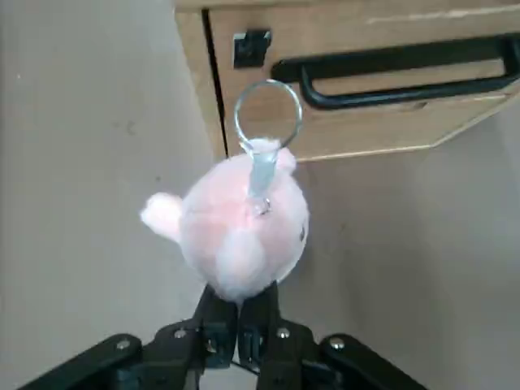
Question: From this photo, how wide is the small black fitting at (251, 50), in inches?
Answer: 0.8

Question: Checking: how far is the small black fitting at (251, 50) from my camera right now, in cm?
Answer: 19.6

